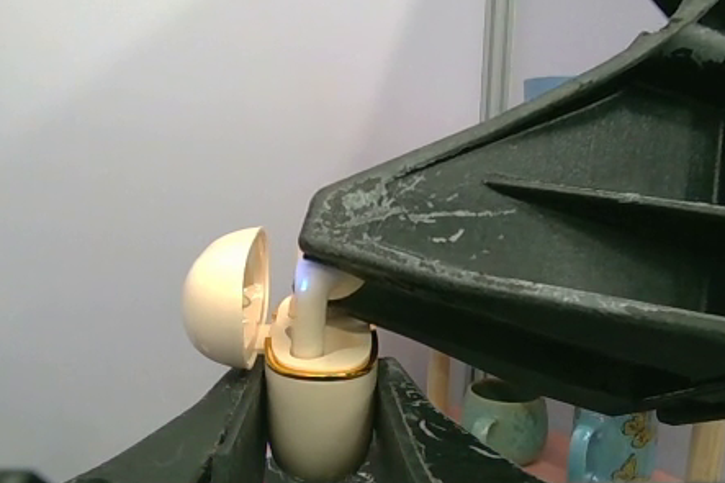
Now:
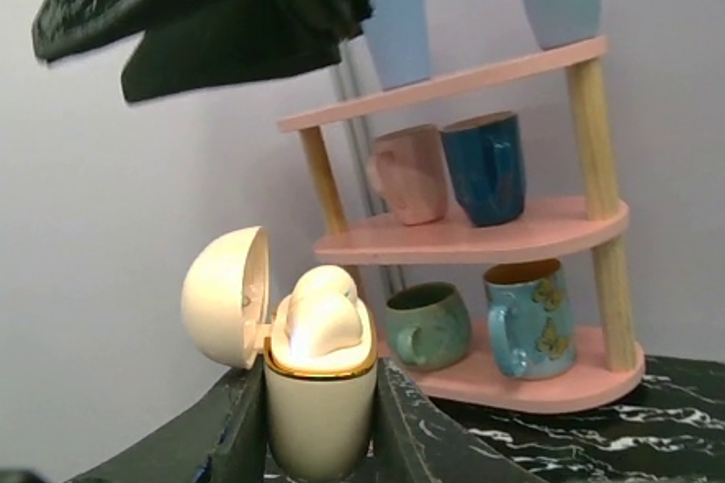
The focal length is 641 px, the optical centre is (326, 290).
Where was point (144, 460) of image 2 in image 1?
on the gripper
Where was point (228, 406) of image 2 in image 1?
on the gripper
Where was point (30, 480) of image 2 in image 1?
on the gripper
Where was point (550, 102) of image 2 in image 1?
hidden
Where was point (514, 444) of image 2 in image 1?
out of view
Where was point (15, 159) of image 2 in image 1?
[183, 154]
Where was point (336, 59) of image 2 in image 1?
moved
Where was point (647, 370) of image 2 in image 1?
out of view
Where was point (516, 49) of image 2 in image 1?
hidden
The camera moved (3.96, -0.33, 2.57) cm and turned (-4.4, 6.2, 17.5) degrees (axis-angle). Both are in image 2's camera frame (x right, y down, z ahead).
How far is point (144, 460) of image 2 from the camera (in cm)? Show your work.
Match in image 1: it moves with the camera, so can't triangulate
Estimated depth ≈ 8.5 cm
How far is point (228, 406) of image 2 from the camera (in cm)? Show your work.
Match in image 1: it moves with the camera, so can't triangulate
Estimated depth ≈ 10.9 cm
